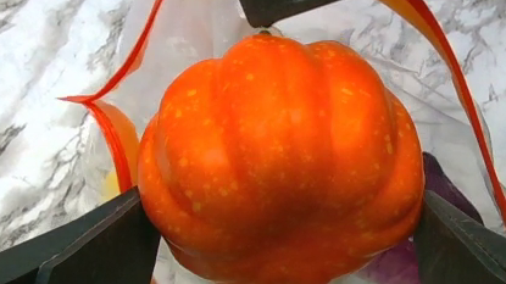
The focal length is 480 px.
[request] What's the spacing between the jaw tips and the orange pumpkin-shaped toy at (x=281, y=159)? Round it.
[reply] ~5 cm
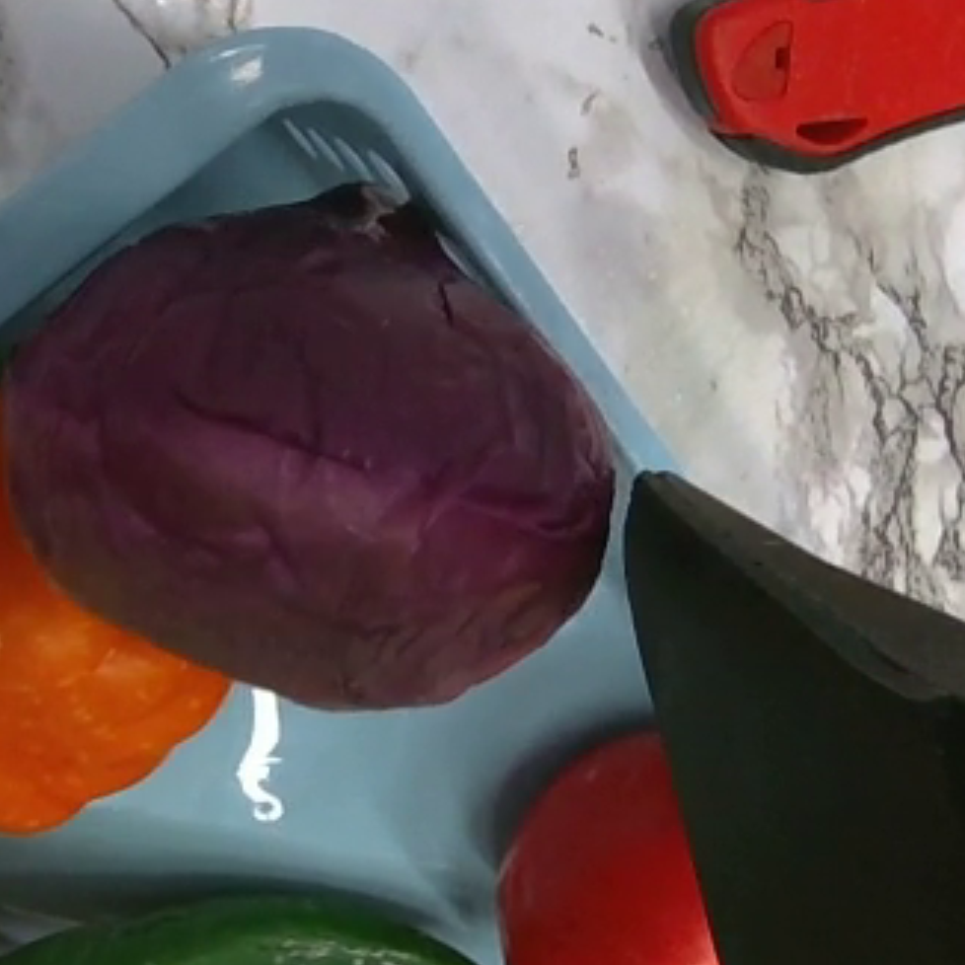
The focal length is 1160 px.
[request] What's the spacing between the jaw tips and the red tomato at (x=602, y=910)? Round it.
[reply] ~13 cm
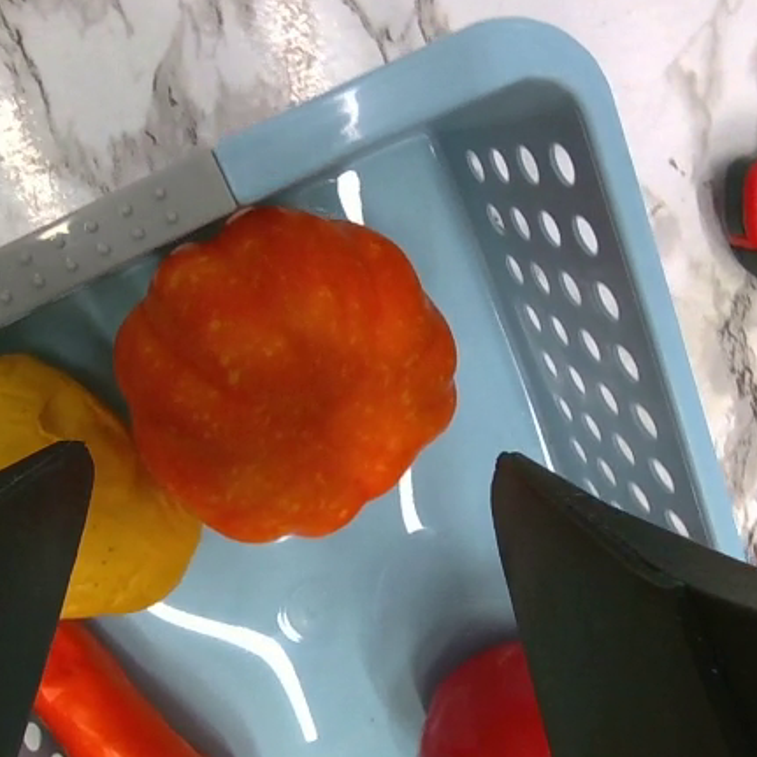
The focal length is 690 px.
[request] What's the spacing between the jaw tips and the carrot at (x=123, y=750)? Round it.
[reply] ~13 cm
